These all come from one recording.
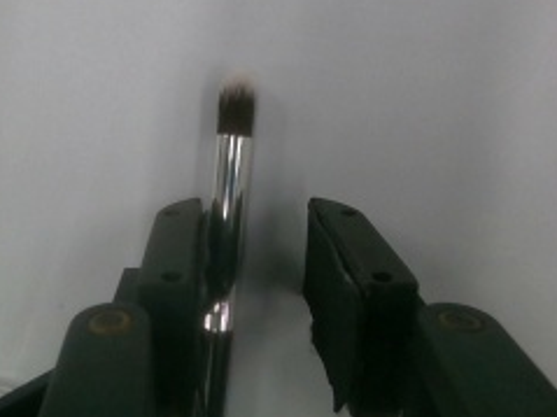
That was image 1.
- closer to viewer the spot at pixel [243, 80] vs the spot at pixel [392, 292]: the spot at pixel [392, 292]
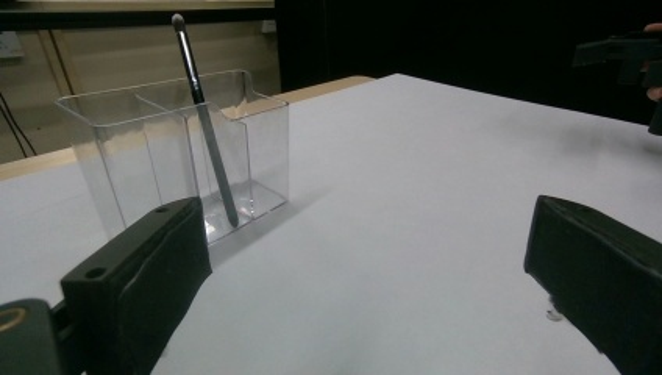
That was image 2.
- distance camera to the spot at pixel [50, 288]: 205 millimetres
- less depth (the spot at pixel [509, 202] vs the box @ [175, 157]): the box @ [175, 157]
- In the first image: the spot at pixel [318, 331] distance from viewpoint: 91 millimetres
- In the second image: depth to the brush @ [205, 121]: 201 millimetres
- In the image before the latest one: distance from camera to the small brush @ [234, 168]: 109 millimetres
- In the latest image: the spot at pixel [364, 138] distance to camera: 426 millimetres
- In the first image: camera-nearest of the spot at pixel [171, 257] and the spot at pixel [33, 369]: the spot at pixel [171, 257]
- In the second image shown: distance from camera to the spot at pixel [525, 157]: 406 millimetres
